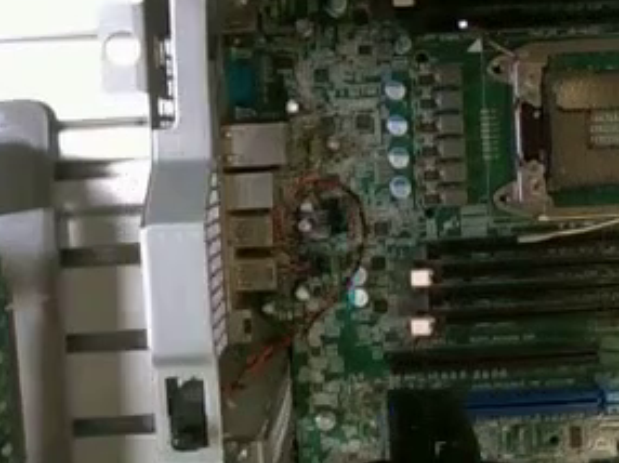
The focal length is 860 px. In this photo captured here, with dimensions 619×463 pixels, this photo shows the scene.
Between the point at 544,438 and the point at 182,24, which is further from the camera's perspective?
the point at 544,438

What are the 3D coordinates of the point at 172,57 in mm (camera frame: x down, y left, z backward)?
(-48, 38, -236)

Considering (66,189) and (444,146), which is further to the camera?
(66,189)

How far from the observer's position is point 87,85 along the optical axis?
1.263 feet

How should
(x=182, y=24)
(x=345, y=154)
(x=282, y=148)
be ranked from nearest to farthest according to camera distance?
(x=182, y=24) → (x=282, y=148) → (x=345, y=154)

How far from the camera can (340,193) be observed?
0.373 meters

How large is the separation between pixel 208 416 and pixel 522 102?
0.678ft

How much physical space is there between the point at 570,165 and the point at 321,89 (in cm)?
11.3

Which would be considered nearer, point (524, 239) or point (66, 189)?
point (524, 239)

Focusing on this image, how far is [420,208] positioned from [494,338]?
66 millimetres

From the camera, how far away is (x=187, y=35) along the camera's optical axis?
9.16 inches

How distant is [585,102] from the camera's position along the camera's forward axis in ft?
1.183

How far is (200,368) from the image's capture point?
225 millimetres

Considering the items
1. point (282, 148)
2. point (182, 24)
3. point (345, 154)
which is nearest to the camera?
point (182, 24)

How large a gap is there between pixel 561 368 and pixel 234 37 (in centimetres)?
20.3

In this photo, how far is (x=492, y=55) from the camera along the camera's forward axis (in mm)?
363

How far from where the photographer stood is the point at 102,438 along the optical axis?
399mm

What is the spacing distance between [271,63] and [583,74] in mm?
135

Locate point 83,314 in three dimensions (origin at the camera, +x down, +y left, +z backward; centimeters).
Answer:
(3.7, 10.2, -39.6)

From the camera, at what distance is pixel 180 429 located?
22.7 centimetres

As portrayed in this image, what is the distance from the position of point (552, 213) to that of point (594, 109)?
49 mm

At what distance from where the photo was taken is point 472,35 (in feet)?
1.188

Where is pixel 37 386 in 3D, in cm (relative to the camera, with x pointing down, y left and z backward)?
(6.9, 12.1, -39.4)
